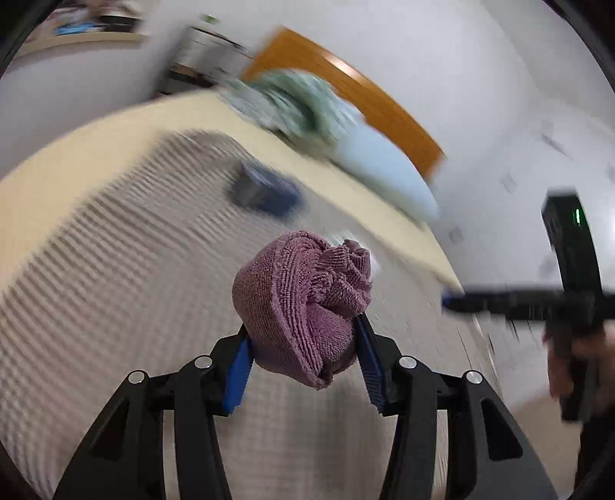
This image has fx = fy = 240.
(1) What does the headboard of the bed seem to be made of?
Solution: It looks like it is made of wood.
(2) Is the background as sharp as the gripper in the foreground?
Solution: No, the background is blurry while the gripper is in sharp focus.
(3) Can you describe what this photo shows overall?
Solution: A black gripper holds a bunched-up cloth above a bed with a striped cover. A pillow, a crumpled greenish fabric and a small dark box-like item lie on the bed, with a wooden headboard behind. At the right, a hand holds another black device.
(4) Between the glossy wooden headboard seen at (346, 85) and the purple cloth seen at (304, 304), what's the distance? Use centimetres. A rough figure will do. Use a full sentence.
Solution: From the glossy wooden headboard seen at (346, 85) to the purple cloth seen at (304, 304) it is 182 cm.
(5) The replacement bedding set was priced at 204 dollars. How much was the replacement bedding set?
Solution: It was priced at 204 dollars.
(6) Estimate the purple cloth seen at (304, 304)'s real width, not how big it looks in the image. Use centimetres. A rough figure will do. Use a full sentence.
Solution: Side to side, the width of the purple cloth seen at (304, 304) is about 6 cm.
